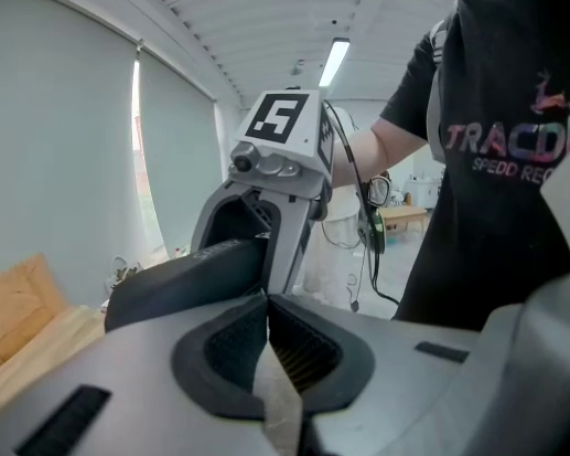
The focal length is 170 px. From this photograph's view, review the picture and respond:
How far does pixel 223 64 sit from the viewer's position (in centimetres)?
168.6

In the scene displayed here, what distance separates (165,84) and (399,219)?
332.4 centimetres

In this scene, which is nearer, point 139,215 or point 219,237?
point 219,237

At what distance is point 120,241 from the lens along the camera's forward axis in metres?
0.880

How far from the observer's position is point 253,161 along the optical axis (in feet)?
0.462

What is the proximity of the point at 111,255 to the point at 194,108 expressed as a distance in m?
2.017

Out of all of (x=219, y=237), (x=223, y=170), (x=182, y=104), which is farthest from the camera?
(x=223, y=170)

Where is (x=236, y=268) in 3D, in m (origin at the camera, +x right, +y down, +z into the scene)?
(-0.032, 0.028, 0.109)

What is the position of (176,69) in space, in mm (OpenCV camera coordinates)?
(-1187, -1806, 1167)

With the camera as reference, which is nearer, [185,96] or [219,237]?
[219,237]

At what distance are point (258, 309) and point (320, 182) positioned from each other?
105 millimetres

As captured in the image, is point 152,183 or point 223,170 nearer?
point 152,183

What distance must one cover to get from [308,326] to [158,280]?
0.078 metres

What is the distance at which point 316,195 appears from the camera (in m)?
0.133

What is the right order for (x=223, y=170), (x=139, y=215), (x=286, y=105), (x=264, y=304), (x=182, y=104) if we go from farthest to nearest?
(x=223, y=170) > (x=182, y=104) > (x=139, y=215) > (x=286, y=105) > (x=264, y=304)

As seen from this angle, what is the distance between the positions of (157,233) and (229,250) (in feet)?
5.211

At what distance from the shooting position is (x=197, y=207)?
191.6 cm

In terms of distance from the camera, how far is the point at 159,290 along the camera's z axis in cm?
6.5

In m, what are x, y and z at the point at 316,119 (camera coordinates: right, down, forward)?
(0.026, -0.082, 0.113)

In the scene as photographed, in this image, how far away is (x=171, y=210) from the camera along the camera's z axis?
1440mm

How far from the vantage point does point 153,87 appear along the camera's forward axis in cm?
97.9

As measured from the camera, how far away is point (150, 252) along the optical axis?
3.855ft

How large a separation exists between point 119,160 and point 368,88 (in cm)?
401.8
